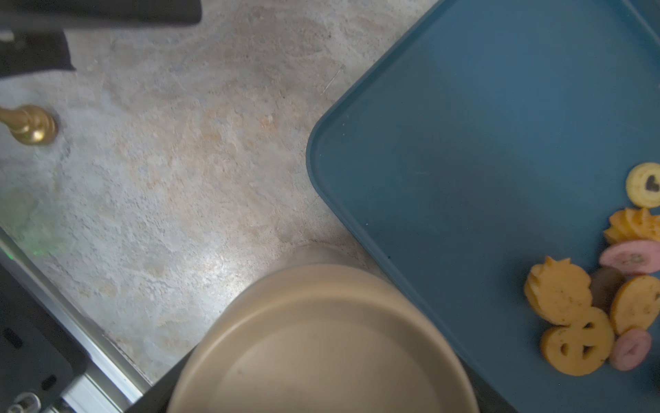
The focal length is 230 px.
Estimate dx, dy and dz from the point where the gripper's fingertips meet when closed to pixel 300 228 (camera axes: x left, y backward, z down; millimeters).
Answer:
(15, -73, -44)

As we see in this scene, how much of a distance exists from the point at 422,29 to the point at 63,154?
272 millimetres

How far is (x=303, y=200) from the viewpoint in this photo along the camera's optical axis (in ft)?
0.553

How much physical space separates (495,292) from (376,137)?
0.445 feet

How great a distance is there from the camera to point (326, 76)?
171 mm

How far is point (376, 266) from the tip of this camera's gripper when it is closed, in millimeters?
85

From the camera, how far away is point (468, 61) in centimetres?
17.1

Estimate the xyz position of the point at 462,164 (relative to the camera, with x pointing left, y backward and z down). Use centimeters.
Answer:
(-10.4, -16.9, -3.7)

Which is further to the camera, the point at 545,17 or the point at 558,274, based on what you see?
the point at 545,17

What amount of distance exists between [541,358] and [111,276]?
1.037 ft

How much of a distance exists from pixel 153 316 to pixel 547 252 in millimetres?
289

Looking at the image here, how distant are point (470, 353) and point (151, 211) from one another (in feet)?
0.819

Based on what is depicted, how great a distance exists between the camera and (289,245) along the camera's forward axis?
0.168 m

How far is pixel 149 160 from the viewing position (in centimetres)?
16.6

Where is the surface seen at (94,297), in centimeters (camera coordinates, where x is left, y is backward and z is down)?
(16.0, -16.4, 5.2)

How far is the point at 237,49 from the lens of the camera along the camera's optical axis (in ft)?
0.557

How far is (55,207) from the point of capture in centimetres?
16.4

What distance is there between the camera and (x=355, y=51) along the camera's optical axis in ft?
0.563

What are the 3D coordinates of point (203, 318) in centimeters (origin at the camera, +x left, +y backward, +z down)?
(8.3, -16.6, 6.6)

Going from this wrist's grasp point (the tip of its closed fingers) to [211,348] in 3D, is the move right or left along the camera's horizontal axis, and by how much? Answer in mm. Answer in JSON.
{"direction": "left", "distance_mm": 28}

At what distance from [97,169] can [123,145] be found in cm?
2.4

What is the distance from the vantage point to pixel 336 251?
0.168 metres

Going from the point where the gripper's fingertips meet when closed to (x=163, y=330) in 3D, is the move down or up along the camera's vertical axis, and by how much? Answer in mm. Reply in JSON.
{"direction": "down", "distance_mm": 23}
